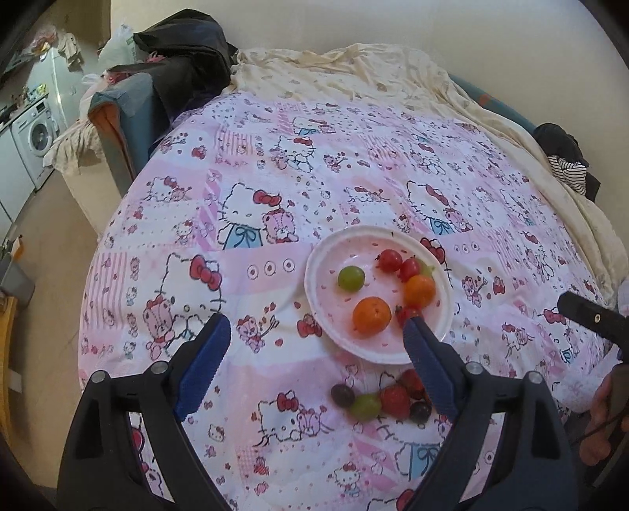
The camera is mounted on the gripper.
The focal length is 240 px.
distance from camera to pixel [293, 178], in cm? I'd estimate 40.6cm.
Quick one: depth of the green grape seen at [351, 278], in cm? It's 29.0cm away.
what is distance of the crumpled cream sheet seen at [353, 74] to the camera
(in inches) Maybe 40.6in.
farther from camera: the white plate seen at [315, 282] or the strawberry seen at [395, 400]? The white plate, I'd say.
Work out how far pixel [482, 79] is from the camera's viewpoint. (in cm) Close to 85.6cm.
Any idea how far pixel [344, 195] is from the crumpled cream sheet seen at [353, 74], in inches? Just about 42.1in.
